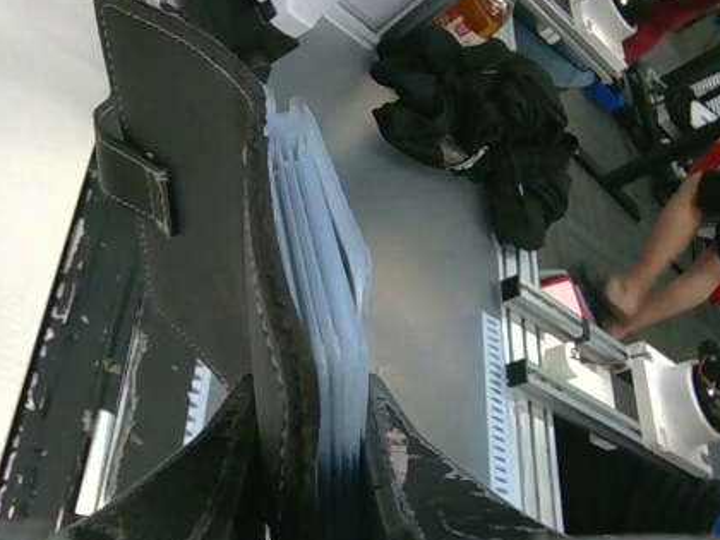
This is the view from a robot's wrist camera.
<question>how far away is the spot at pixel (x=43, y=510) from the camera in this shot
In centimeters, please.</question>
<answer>42.8</answer>
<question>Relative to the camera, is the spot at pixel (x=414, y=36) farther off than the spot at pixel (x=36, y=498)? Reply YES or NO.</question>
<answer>YES</answer>
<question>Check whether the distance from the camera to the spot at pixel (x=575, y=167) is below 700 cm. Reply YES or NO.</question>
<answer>YES</answer>
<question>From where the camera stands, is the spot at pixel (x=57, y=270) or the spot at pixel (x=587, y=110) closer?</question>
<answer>spot at pixel (x=57, y=270)</answer>
